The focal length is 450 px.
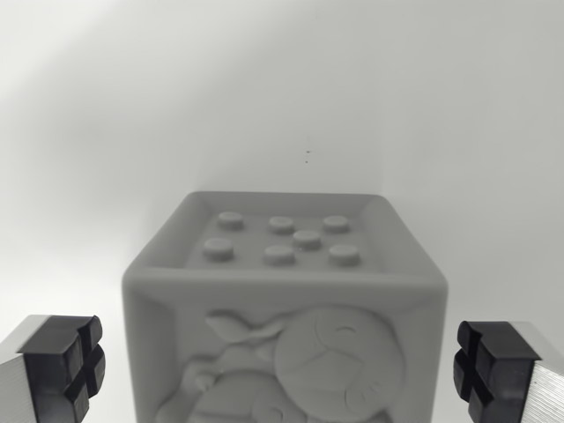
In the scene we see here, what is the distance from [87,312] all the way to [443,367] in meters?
0.111

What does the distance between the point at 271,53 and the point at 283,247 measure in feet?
0.177

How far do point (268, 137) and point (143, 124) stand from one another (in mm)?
34

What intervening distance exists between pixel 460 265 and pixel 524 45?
61mm

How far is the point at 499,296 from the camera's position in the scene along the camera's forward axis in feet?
0.441

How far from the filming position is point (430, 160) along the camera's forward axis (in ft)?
0.401

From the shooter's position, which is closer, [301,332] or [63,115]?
[301,332]

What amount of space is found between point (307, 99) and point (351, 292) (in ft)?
0.198

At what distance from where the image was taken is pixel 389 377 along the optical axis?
0.263 feet

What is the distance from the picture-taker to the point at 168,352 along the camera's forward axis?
0.263 ft

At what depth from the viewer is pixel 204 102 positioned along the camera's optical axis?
0.118 metres

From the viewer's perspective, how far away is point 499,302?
135mm

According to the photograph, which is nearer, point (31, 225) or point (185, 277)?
point (185, 277)

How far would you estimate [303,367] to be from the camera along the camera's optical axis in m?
0.081

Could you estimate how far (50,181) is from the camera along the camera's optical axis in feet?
0.408

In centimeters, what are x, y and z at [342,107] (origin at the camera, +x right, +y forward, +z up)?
(1.4, 11.8, 2.8)

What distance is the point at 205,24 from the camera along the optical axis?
4.42 inches

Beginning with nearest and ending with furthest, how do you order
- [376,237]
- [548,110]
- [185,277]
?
[185,277] → [376,237] → [548,110]

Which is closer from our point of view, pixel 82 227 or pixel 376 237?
pixel 376 237

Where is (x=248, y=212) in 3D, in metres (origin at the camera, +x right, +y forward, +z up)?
(-0.011, 0.115, 0.000)

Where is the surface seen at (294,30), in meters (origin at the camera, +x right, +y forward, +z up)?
(0.001, 0.113, 0.046)

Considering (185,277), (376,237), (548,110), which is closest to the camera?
(185,277)
